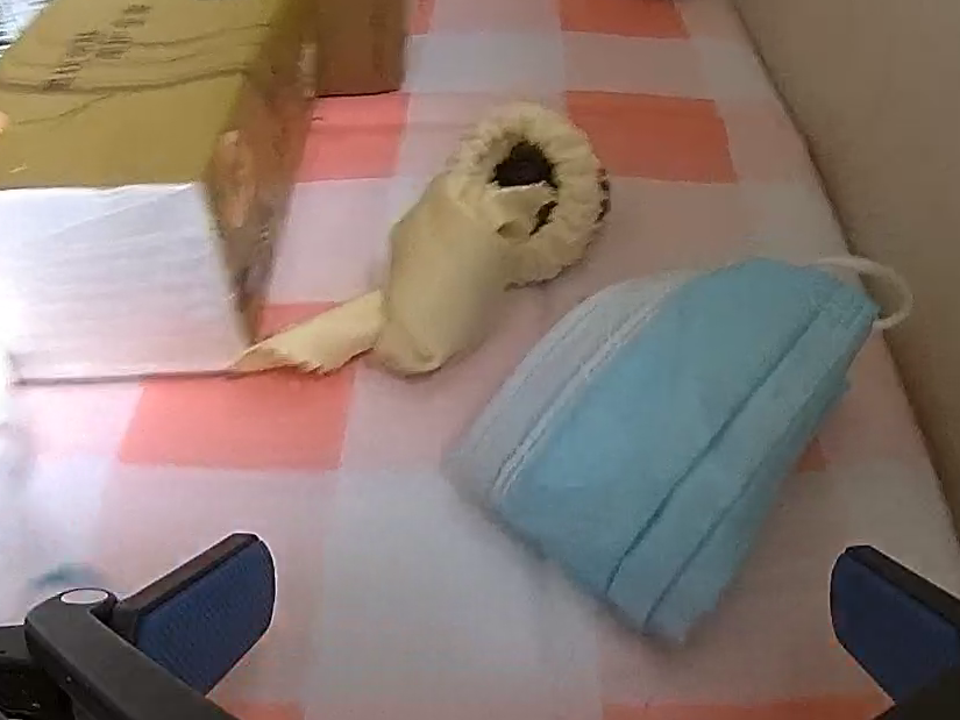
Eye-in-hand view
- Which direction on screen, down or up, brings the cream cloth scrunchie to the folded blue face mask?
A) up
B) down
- B
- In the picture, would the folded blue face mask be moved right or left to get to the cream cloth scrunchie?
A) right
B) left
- B
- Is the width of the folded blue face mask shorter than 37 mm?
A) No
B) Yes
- A
